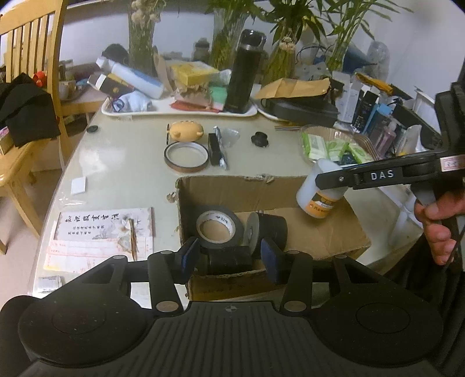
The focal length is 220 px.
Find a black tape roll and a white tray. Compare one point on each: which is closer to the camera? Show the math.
Black tape roll: pixel (220, 214), depth: about 29.8 cm
White tray: pixel (162, 105), depth: about 53.5 cm
Depths: 29.8 < 53.5
Answer: black tape roll
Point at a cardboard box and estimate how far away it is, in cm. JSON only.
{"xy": [339, 233], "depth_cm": 28.1}
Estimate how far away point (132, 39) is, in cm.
46.4
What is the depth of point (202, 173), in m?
0.385
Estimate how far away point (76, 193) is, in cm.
29.3
